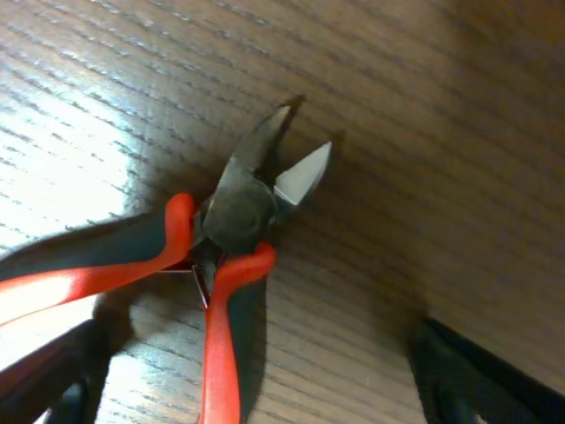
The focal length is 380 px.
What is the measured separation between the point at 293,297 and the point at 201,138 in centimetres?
4.3

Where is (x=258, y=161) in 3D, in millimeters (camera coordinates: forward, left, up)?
(76, 5, 10)

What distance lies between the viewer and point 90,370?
8.4 centimetres

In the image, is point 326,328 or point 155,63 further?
point 326,328

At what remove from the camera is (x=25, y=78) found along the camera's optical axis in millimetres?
72

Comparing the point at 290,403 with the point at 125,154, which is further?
the point at 290,403

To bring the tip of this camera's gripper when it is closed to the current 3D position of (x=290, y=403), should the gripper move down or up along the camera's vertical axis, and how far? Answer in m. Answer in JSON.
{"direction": "down", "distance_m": 0.017}

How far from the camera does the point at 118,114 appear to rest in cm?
7.5

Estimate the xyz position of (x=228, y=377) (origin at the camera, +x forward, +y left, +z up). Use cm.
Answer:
(8.3, 1.2, -3.6)

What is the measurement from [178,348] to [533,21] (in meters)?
0.104

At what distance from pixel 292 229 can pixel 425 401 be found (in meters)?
0.049

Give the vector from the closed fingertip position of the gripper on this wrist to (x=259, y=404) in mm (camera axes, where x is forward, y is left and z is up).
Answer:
(8, 0, -18)

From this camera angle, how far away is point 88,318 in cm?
9.2

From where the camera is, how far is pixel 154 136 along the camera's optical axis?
0.077 m

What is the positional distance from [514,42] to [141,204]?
81 mm

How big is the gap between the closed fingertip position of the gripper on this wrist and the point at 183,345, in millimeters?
19

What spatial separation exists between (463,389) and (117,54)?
0.091 metres

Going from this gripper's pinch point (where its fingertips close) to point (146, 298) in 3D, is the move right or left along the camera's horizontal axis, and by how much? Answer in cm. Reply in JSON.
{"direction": "left", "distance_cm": 2.6}

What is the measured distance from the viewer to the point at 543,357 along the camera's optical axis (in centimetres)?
10.1

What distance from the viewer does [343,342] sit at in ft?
0.319

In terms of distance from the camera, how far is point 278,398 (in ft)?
0.337

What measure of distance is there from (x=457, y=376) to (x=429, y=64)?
6.0 centimetres

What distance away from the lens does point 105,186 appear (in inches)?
3.16

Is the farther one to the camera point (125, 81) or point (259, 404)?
point (259, 404)

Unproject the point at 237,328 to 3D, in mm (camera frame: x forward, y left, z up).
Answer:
(82, 10, -25)
